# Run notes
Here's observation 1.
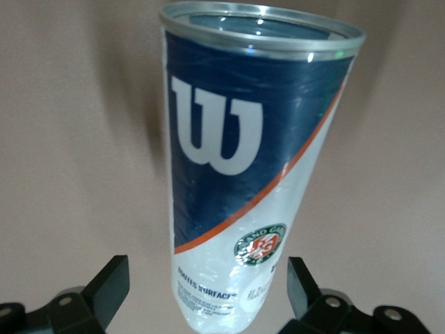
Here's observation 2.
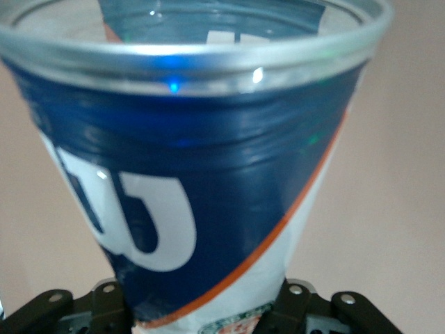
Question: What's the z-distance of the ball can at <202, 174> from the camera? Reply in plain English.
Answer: 15.3 centimetres.

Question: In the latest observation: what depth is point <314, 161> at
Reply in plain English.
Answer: Estimated at 22.4 centimetres.

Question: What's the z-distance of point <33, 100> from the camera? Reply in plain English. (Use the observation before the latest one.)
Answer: The depth is 15.7 centimetres.

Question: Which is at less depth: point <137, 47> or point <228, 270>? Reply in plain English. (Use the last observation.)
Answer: Pretty sure it's point <228, 270>.

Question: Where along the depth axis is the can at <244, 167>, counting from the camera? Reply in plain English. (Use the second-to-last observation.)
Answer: 9.8 centimetres from the camera.

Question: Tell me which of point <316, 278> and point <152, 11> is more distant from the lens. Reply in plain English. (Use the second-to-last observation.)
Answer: Point <316, 278> is the more distant one.

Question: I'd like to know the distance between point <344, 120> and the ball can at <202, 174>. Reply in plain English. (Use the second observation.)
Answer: Close to 15.0 centimetres.

